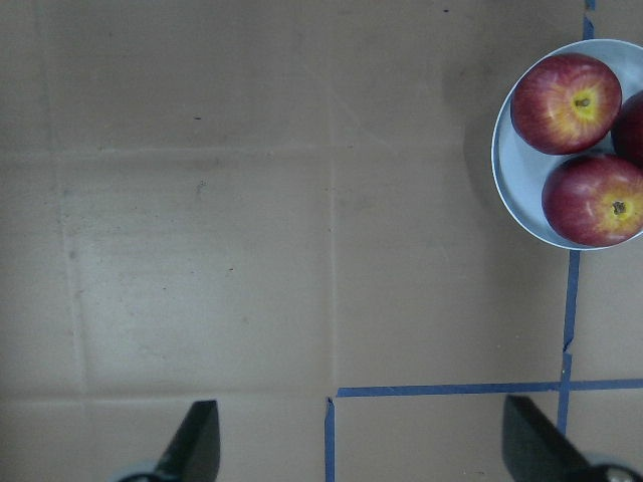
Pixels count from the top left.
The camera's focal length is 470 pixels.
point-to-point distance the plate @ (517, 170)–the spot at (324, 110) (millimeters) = 183
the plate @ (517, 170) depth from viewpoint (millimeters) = 421
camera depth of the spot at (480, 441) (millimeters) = 478
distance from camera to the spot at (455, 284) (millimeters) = 448
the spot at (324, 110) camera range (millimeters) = 418
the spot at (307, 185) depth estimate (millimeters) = 430
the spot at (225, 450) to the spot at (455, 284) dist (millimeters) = 285
